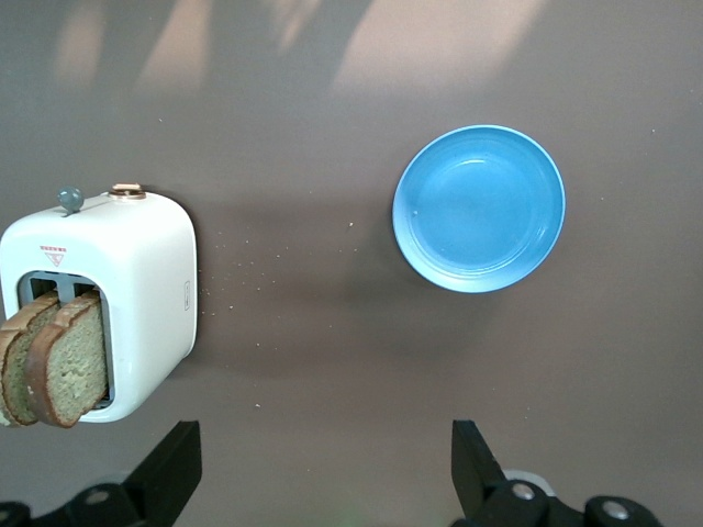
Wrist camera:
The side of the gripper that the toaster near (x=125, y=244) is on is the left.
The lateral and vertical move bringing the gripper in line with the blue plate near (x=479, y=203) is 15.9 centimetres right and 10.9 centimetres up.
Along the camera's viewing axis, the toaster is 40.1 centimetres out.
Measured left/right from the fingertips, the bread slice near (x=64, y=367) sits 24.7 centimetres left.
For the fingers to point right at the toaster, the wrist-cam view says move up.
The along-axis distance from the fingertips to the bread slice near (x=64, y=367) works out to 20.4 centimetres.
Along the gripper's pointing direction, the blue plate lies ahead of the fingertips by 35.9 centimetres.
